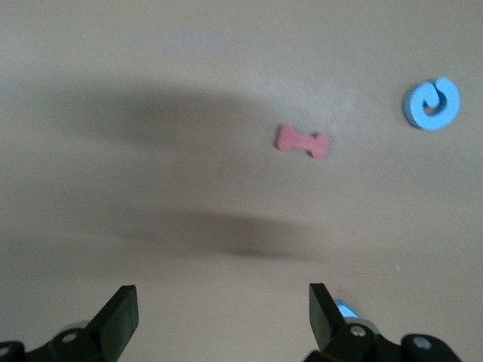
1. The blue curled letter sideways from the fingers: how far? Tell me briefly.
Roughly 13.9 cm to the right.
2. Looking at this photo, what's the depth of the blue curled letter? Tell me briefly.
Close to 18.9 cm.
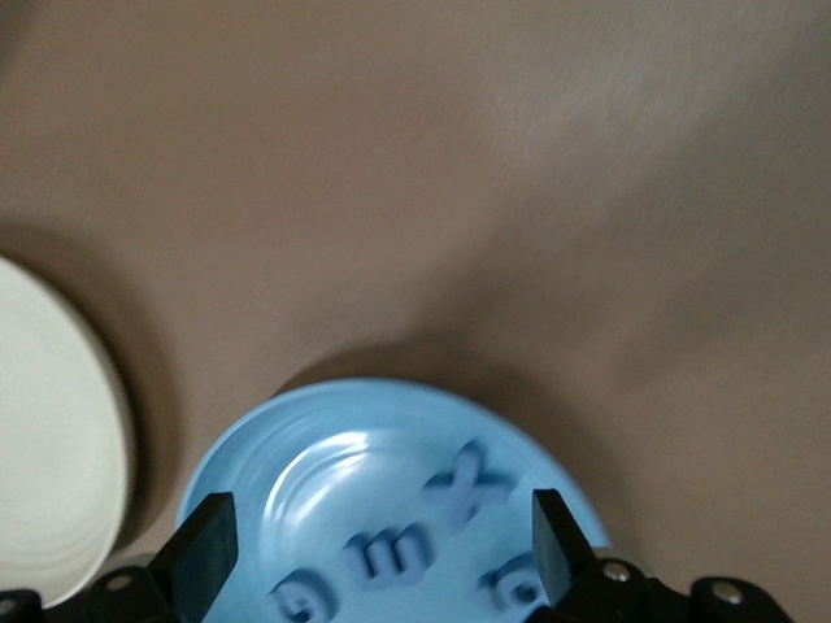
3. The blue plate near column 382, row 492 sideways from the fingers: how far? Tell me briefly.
Roughly 0.5 cm to the left.
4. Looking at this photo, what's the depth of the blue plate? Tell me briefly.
Close to 22.6 cm.
